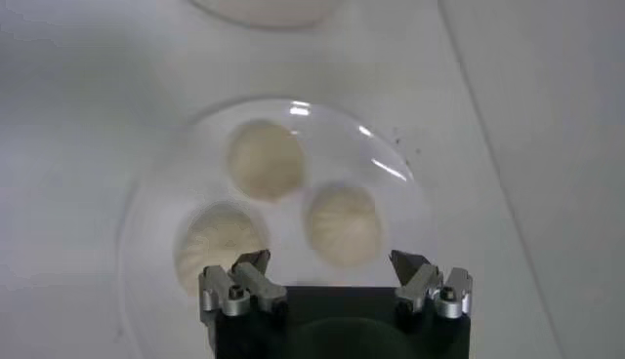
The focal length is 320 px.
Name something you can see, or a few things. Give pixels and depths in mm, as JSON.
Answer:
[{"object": "plate", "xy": [156, 215], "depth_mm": 287}]

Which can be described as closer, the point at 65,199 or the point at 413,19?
the point at 65,199

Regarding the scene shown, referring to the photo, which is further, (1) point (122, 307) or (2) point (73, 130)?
(2) point (73, 130)

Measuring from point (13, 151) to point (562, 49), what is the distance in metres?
0.619

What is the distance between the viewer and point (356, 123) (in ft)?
1.203

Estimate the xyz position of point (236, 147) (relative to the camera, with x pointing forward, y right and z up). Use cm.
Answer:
(32.6, -8.1, 3.4)

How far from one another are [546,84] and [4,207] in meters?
0.605

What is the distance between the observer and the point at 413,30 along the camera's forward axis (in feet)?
1.462

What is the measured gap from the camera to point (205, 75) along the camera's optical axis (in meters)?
0.348

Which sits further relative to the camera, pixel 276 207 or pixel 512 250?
pixel 512 250

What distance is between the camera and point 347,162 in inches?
14.06

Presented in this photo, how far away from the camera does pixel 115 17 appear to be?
0.340 metres

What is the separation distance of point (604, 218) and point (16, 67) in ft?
2.120

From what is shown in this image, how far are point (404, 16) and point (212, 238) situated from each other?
15.44 inches

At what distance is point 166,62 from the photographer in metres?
0.341

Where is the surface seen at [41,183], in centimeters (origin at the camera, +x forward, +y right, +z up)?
(28.1, -24.4, -0.3)

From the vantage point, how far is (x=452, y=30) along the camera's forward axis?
466mm

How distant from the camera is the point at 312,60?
38.8cm
